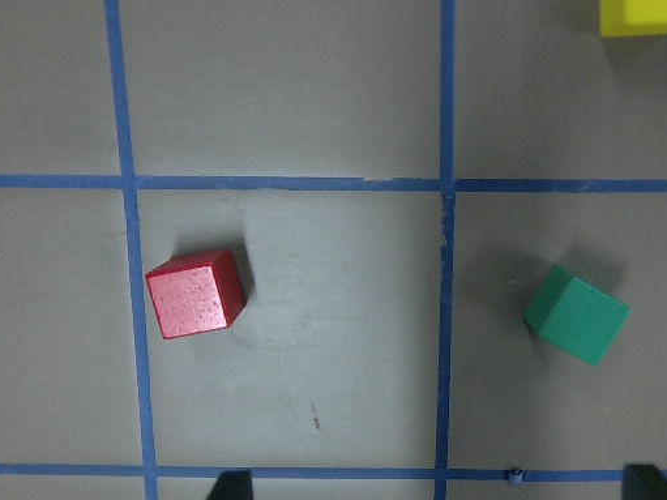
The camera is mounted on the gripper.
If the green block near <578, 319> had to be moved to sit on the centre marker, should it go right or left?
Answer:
left
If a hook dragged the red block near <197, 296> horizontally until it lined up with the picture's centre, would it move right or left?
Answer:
right
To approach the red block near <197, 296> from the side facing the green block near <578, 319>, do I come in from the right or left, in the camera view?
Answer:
right
